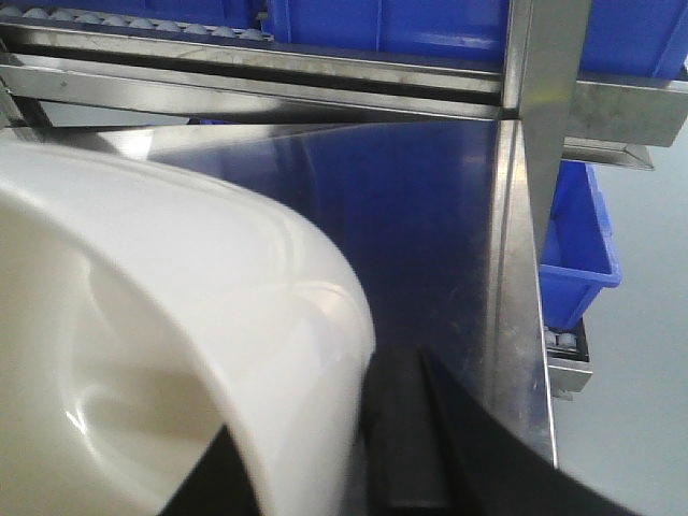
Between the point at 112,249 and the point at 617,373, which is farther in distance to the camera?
the point at 617,373

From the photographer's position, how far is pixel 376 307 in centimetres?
35.5

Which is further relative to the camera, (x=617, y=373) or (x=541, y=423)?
(x=617, y=373)

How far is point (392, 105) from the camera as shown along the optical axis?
56.4 centimetres

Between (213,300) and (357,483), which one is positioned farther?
(357,483)

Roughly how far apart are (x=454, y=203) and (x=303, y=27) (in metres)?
0.285

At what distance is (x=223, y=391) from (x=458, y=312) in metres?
0.293

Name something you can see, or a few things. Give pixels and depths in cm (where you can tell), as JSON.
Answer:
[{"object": "steel tabletop", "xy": [430, 215], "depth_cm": 43.3}, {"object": "white bin", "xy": [162, 324]}]

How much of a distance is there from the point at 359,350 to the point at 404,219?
1.074 ft

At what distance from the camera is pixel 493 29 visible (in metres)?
0.535

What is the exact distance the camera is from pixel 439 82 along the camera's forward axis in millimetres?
548

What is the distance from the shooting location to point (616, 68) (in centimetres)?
52.8

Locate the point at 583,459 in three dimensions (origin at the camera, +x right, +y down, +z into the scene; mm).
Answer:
(479, 440, 1063)

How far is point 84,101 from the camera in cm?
63.6

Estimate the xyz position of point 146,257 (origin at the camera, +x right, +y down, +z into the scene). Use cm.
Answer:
(-3.0, 0.3, 8.1)

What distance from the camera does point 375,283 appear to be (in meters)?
0.374

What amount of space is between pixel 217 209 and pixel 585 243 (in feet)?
3.531

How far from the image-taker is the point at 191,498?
7.1 centimetres
